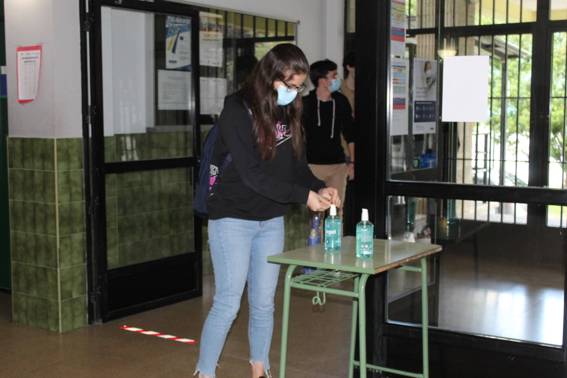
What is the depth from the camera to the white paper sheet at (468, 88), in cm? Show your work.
Edge pixels: (465, 55), (465, 122)
Actual span parallel to the image plane ≈ 28.9 cm
Apparent span = 122 − 55 = 67 px
Focal length ≈ 680 px
Distance from the camera = focal length × actual span ÷ apparent span = 680 × 28.9 ÷ 67 = 293.3 cm
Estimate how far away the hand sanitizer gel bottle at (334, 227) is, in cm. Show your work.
Edge pixels: (333, 204), (332, 251)
Actual span parallel to the image plane ≈ 18.3 cm
Apparent span = √((333 − 332)² + (251 − 204)²) = 47 px
Distance from the camera = focal length × actual span ÷ apparent span = 680 × 18.3 ÷ 47 = 264.8 cm
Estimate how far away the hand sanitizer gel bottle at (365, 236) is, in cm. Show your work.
Edge pixels: (364, 208), (364, 258)
Actual span parallel to the image plane ≈ 18.5 cm
Apparent span = 258 − 208 = 50 px
Distance from the camera = focal length × actual span ÷ apparent span = 680 × 18.5 ÷ 50 = 251.6 cm
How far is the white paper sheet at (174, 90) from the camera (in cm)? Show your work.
Edge pixels: (174, 70), (174, 110)
Actual span parallel to the image plane ≈ 27.6 cm
Apparent span = 110 − 70 = 40 px
Distance from the camera = focal length × actual span ÷ apparent span = 680 × 27.6 ÷ 40 = 469.2 cm
